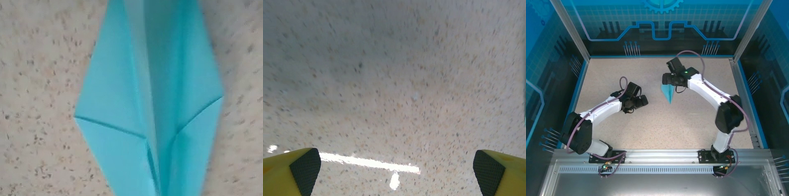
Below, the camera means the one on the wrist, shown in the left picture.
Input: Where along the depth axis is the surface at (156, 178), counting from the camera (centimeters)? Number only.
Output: 23.3
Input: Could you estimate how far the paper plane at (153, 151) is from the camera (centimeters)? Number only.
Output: 23.3
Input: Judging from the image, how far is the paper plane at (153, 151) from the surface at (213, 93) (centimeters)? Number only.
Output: 5.0
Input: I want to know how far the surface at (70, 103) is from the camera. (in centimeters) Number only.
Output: 27.7
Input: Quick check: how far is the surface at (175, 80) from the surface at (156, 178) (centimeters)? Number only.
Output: 6.0
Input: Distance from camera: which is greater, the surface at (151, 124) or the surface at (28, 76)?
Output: surface at (28, 76)
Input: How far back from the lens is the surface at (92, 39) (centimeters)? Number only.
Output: 28.0
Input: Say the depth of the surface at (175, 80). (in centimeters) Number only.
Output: 23.7
